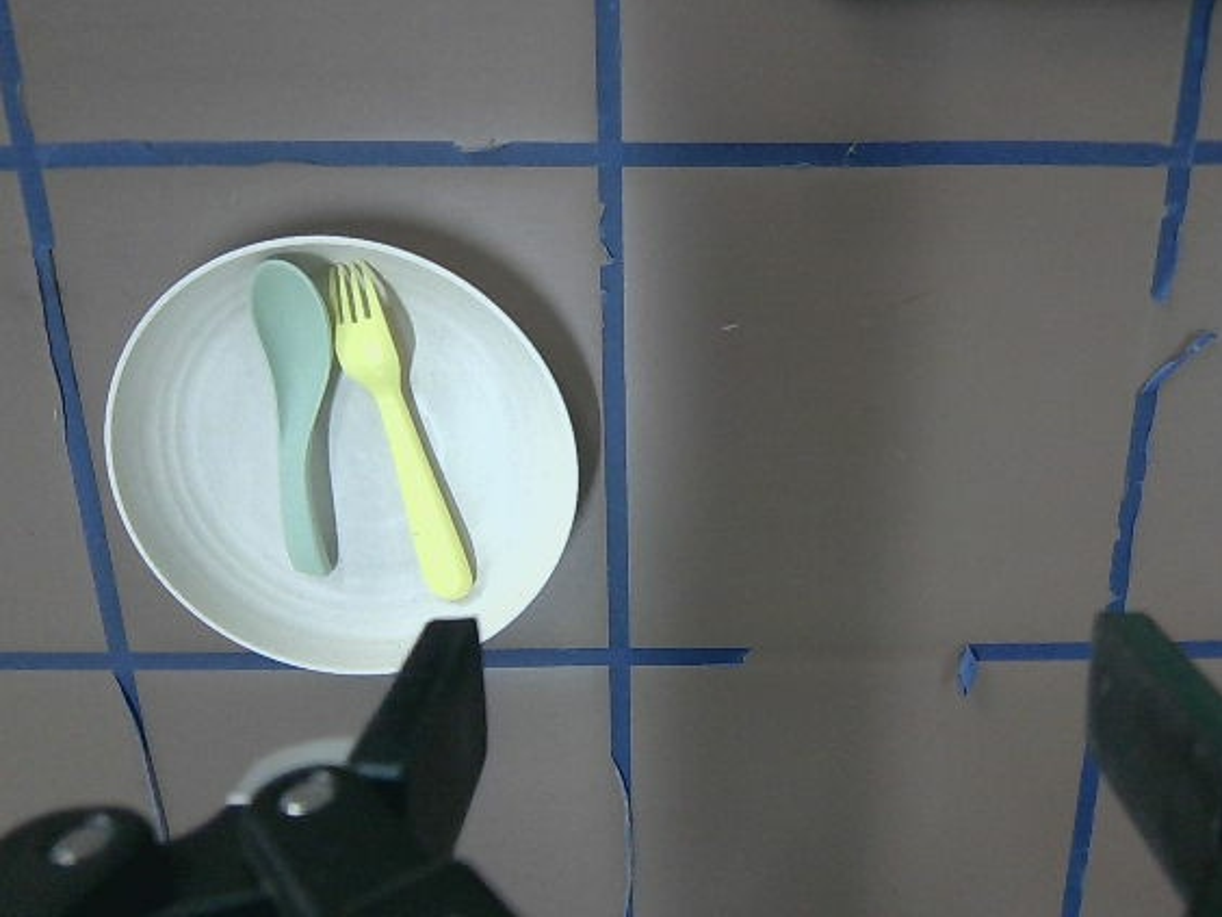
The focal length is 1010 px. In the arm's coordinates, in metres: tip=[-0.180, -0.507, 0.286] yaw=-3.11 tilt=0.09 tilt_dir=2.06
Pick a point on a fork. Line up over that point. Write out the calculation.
Fork: pixel (362, 341)
Where the gripper would land: (726, 295)
Gap right in the image ~ -0.150 m
Gap up in the image ~ -0.012 m
Image right, in the arm's axes = (cos(yaw), sin(yaw)) = (cos(-3.11), sin(-3.11)) = (-1.000, -0.032)
Image up, in the arm's axes = (-sin(yaw), cos(yaw)) = (0.032, -1.000)
Move = gap right * image right + gap up * image up = -0.150 * (-1.000, -0.032) + (-0.012) * (0.032, -1.000) = (0.150, 0.017) m
New position = tip + move = (-0.180, -0.507) + (0.150, 0.017) = (-0.030, -0.490) m
Distance to move = sqrt(0.150**2 + 0.017**2) = 0.151 m
Lined up already (within 0.02 m)? 0.151 >= 0.02, so no
